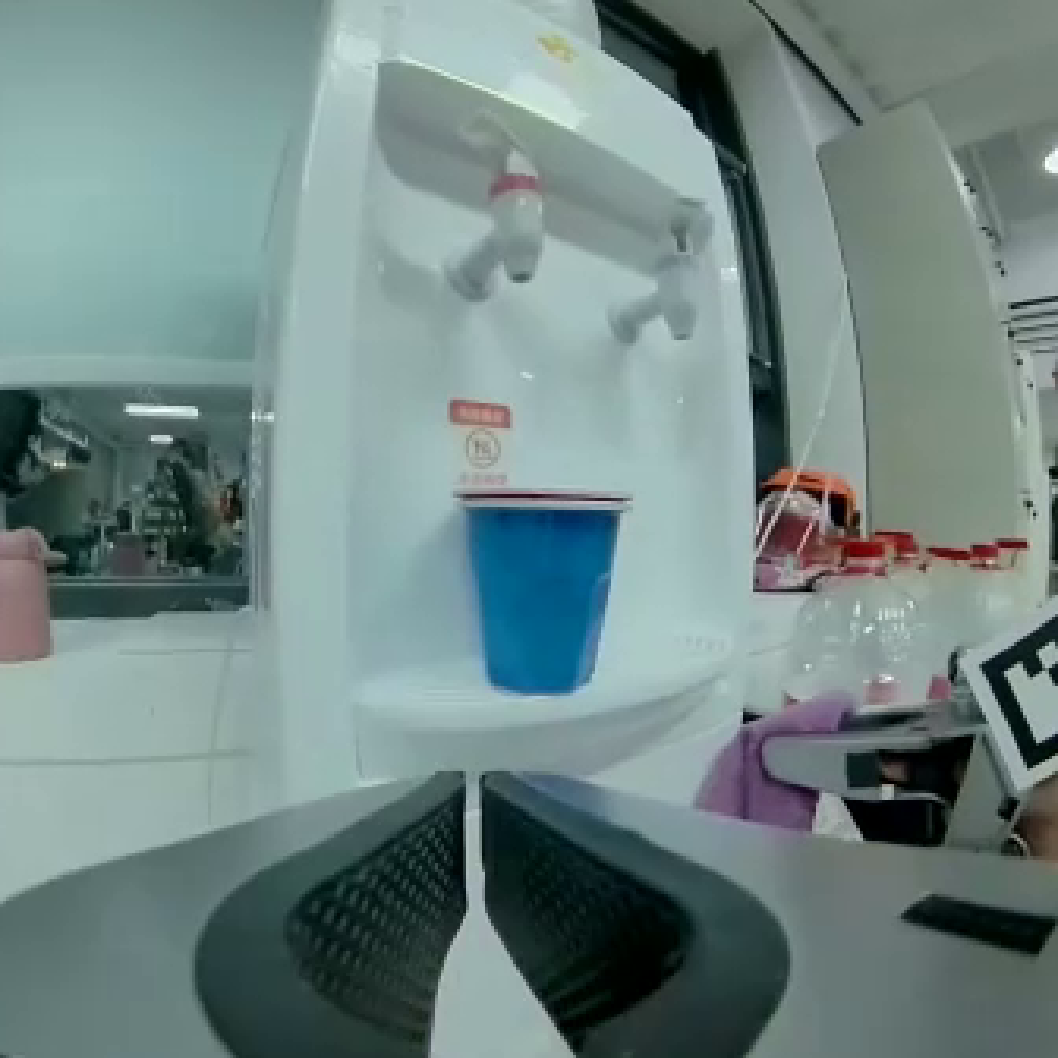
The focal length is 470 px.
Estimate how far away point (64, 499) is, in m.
0.677
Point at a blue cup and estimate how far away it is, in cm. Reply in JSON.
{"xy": [540, 549], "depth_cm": 17.1}
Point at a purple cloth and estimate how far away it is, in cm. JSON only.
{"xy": [735, 785], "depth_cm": 24.9}
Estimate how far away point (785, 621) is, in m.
0.896
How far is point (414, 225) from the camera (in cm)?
20.6
